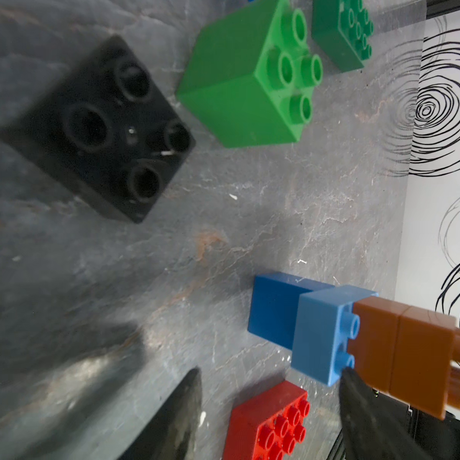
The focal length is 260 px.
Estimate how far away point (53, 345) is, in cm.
7.3
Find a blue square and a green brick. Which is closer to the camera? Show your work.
Blue square: pixel (326, 324), depth ≈ 10.7 cm
Green brick: pixel (252, 77), depth ≈ 7.7 cm
Depths: 7.7 < 10.7
Closer: green brick
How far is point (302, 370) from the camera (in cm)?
11.2
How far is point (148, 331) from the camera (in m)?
0.097
